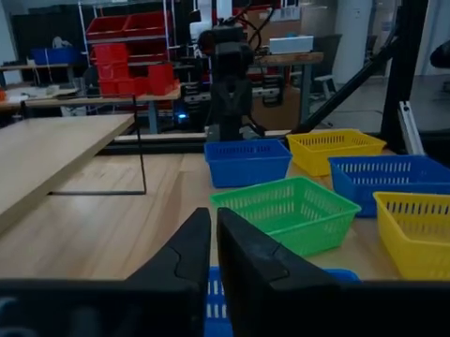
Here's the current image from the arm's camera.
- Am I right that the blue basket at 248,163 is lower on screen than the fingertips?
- No.
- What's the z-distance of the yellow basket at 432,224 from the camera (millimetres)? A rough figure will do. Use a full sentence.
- Relative to the camera, the yellow basket at 432,224 sits at a depth of 381 millimetres.
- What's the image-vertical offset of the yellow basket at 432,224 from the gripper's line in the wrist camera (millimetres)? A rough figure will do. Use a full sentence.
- The vertical component of the yellow basket at 432,224's offset from the gripper axis, in the wrist image, is 138 millimetres down.
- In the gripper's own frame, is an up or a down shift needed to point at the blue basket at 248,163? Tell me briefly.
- It's down in the gripper's frame.
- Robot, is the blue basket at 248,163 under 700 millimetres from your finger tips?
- Yes.
